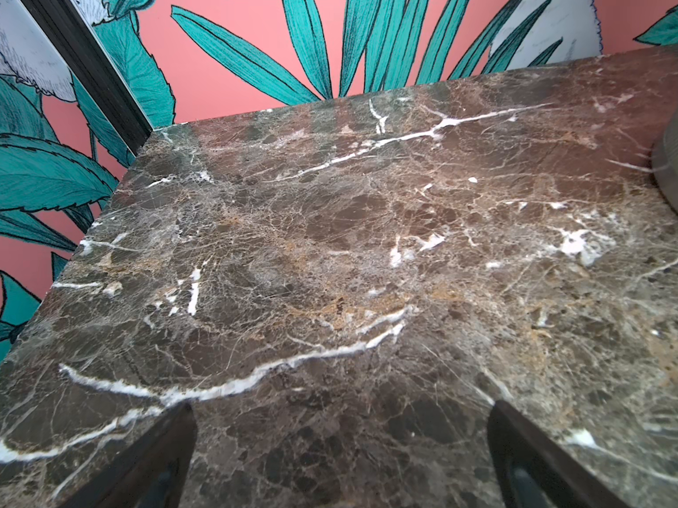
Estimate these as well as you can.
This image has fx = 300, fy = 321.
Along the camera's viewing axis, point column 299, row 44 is 35.4 centimetres out.
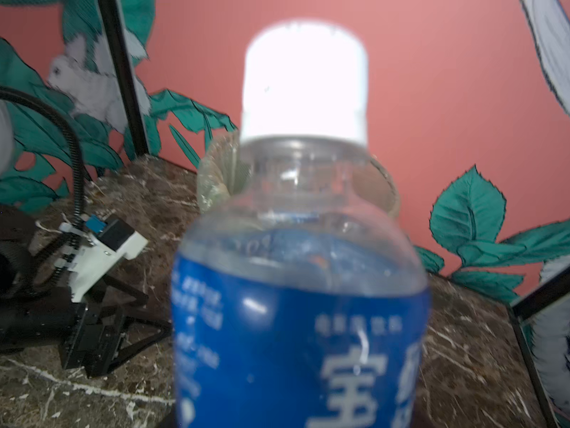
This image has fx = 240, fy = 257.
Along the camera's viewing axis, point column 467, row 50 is 41.8 centimetres out.
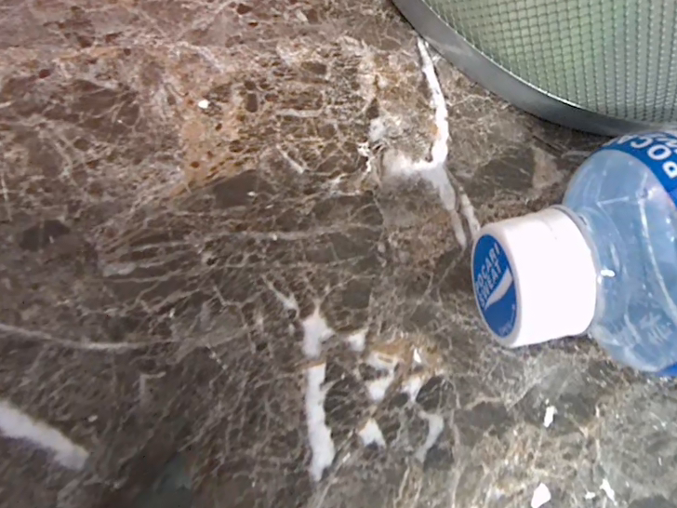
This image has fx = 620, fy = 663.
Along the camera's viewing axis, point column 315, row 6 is 21.0 centimetres out.
